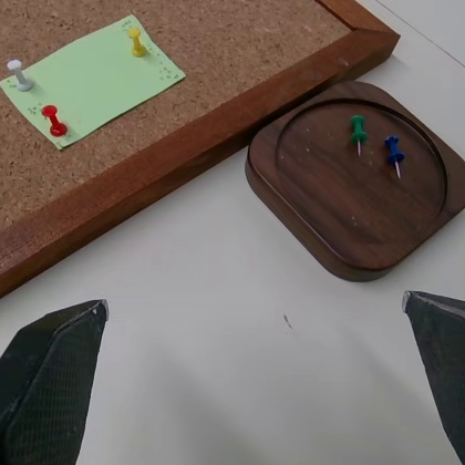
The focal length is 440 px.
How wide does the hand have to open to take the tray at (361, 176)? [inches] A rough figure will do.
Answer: 3 in
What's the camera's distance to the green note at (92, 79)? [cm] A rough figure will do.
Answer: 21 cm
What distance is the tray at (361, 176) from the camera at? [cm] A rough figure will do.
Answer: 20 cm
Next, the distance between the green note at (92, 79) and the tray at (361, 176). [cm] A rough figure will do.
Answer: 14 cm
